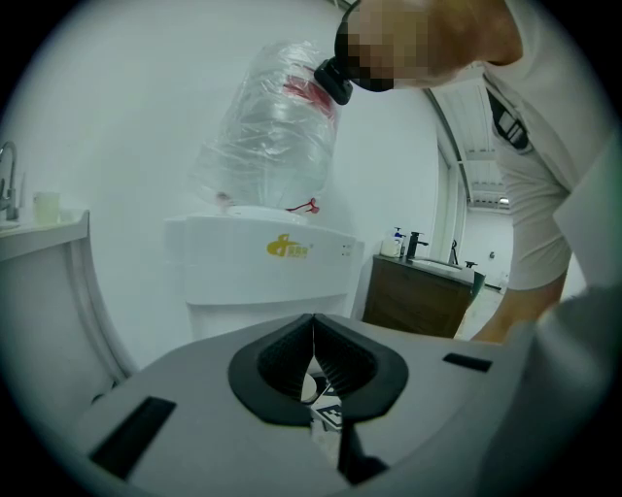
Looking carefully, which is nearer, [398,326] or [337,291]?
[337,291]

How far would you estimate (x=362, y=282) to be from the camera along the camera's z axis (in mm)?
737

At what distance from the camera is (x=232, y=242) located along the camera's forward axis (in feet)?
0.501

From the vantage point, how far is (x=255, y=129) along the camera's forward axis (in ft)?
0.591

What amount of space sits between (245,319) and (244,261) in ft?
0.285

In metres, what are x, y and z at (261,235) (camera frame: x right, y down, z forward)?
(-0.058, -0.014, 0.167)

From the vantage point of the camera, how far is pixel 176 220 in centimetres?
12.7

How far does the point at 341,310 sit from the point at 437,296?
53.3 cm

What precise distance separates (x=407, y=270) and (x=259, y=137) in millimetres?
730

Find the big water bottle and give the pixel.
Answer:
[271,135]

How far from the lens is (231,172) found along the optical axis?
21.1cm

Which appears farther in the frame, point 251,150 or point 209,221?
point 251,150

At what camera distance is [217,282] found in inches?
6.00

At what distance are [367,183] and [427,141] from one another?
0.919m

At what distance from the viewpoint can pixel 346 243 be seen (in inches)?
9.16

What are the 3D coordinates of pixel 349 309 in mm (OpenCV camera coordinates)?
(76, 125, 277)

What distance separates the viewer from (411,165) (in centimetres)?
76.7

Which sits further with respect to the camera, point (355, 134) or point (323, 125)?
point (355, 134)
